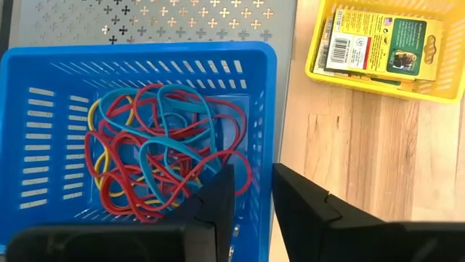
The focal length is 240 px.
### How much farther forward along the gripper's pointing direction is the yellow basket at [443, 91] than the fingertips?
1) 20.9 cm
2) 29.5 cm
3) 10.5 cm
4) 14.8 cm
4

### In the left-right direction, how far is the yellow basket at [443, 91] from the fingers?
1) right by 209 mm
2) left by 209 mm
1

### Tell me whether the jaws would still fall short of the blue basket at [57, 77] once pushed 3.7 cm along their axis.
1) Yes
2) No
1

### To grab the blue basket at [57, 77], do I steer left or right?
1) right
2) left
2

